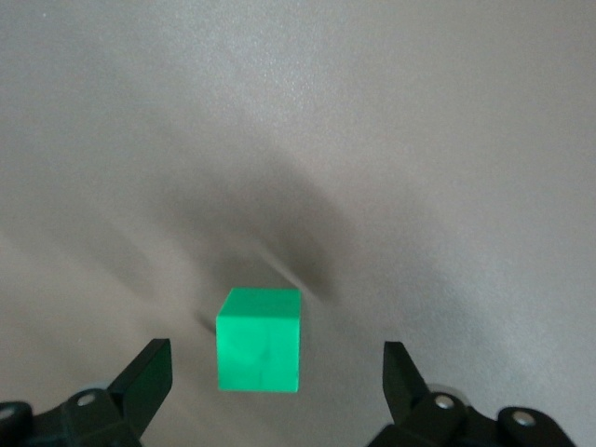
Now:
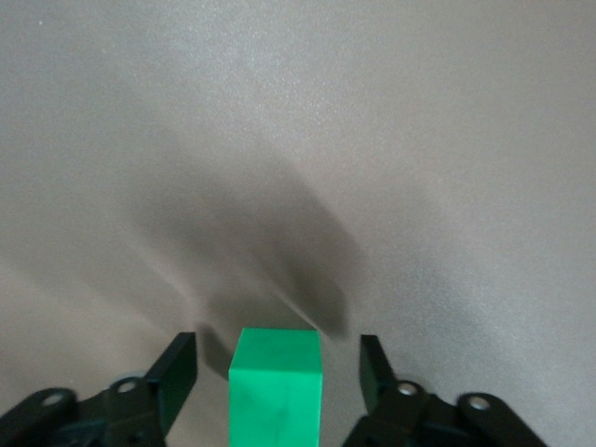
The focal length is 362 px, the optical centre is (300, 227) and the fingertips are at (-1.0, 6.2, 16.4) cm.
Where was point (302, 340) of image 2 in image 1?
[285, 296]
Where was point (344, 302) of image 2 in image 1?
[334, 273]
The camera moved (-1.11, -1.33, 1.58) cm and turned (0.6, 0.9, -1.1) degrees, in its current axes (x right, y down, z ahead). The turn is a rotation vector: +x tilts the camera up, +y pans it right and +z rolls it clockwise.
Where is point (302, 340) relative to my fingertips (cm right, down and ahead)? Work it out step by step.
Same point in image 1: (285, 296)
Lens distortion: small
Corrected for the turn = (285, 296) rotated by (-0.6, -0.9, 1.1) degrees = (278, 300)
Shift in y = 300 - 340 = -40 px
Pixels from centre = 300 - 227 = 73 px
Depth = (focal length * move down - pixels from centre * move ahead) / shift = (362 * (-1.33) - 73 * 1.58) / (-40) = (-481.46 - 115.34) / (-40) = -596.8 / (-40) = 14.9 cm
Right of the camera = (x - centre x) * depth / focal length = (302 - 300) * 14.9 / 362 = 0.1 cm
Down from the camera = (y - centre y) * depth / focal length = (340 - 227) * 14.9 / 362 = 4.7 cm
Offset = (right, down, depth) - fingertips = (0.1, 4.7, 14.9) - (-1.0, 6.2, 16.4) = (1.1, -1.5, -1.5) cm
Between the fingers? maybe
